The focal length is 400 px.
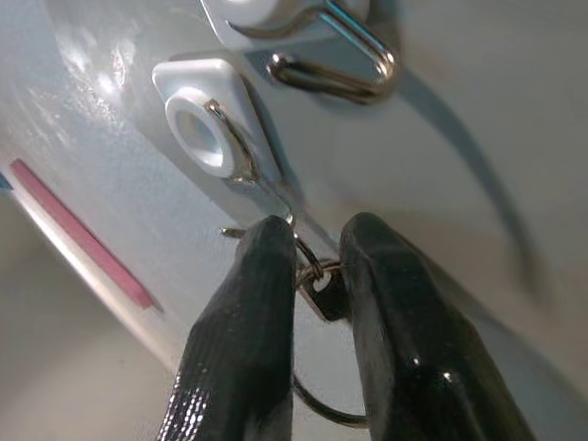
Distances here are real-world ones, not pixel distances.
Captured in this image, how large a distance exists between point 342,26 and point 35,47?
0.236 m

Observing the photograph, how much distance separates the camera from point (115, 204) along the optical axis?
1.070ft

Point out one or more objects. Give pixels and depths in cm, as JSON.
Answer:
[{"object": "thin red strip", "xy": [84, 235], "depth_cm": 52.9}]

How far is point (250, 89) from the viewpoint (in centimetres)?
10.7

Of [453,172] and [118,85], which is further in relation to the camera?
[118,85]

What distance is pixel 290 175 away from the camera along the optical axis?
122mm

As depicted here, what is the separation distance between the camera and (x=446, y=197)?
85 mm

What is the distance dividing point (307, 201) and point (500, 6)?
7.6 centimetres

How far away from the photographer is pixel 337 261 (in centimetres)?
13.3

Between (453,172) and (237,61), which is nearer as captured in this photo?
(453,172)

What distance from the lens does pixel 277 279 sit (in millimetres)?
71

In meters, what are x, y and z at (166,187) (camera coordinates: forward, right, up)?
(0.220, -0.070, 0.018)

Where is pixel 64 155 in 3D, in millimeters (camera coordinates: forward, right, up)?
(347, -200, 56)

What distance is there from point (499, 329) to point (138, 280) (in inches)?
18.81

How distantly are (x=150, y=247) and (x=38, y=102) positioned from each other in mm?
138

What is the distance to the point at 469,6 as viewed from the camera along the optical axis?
0.060 meters

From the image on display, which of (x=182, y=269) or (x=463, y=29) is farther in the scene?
(x=182, y=269)

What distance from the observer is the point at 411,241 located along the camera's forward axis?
0.100m
